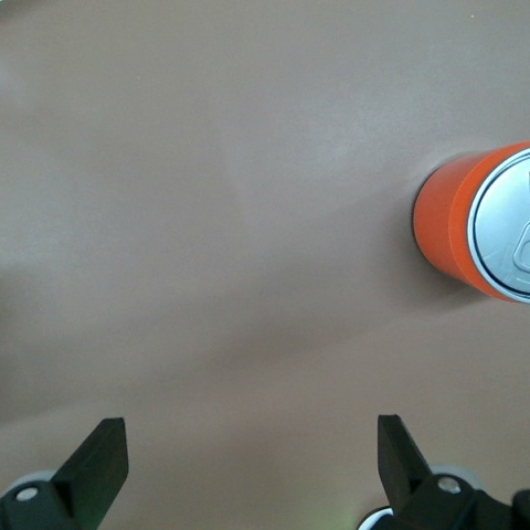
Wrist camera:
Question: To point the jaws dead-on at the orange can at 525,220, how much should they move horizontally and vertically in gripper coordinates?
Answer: Right: 26.1 cm / up: 7.5 cm

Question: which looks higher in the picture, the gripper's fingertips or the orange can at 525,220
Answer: The orange can at 525,220

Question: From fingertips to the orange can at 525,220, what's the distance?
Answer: About 38.7 cm

